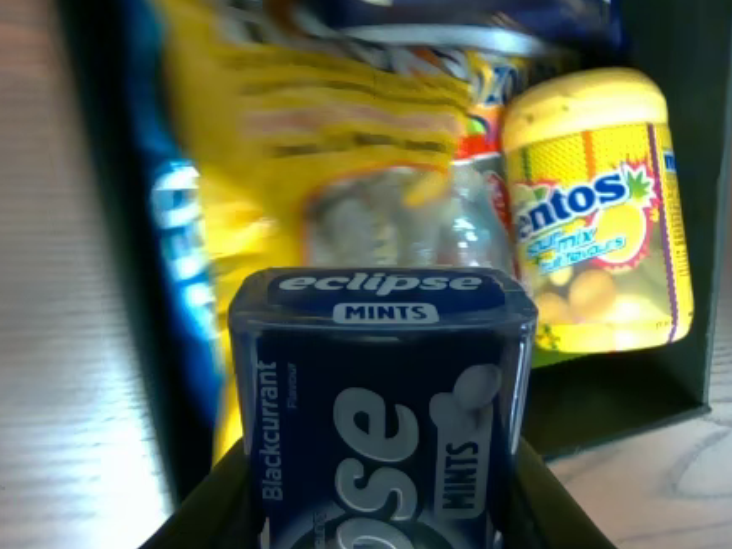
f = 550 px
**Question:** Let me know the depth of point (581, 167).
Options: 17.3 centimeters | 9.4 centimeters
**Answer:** 17.3 centimeters

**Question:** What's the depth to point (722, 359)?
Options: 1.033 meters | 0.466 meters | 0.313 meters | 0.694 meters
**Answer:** 0.313 meters

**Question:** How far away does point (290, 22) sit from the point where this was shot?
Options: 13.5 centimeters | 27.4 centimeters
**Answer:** 13.5 centimeters

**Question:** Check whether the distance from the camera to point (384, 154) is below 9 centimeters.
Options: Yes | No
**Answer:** No

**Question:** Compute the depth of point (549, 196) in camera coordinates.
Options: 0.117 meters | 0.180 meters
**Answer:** 0.180 meters

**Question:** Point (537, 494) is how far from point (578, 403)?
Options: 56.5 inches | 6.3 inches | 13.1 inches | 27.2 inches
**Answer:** 6.3 inches

